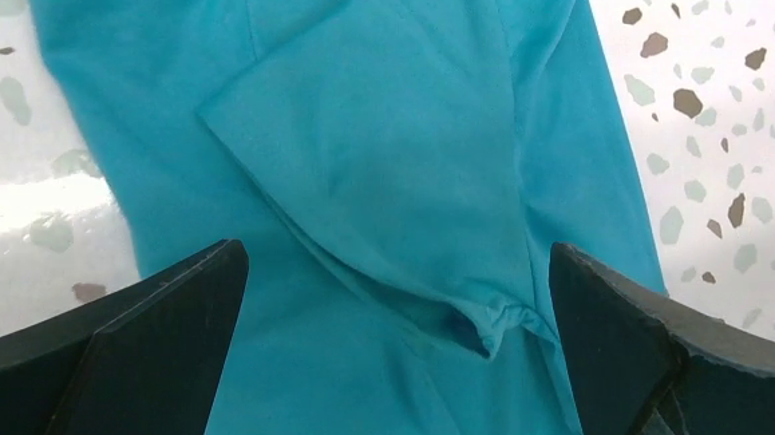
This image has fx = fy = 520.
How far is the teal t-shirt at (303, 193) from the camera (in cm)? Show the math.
Real size ≈ 22.7 cm
Edge pixels: (131, 227), (624, 132)
Size in the image = √((624 − 131)² + (227 − 132)²) = 502 px
Depth = focal length × real size / size in the image = 520 × 22.7 / 502 = 23.5 cm
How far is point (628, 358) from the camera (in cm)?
9.4
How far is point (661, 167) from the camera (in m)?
0.282
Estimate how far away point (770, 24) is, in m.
0.315
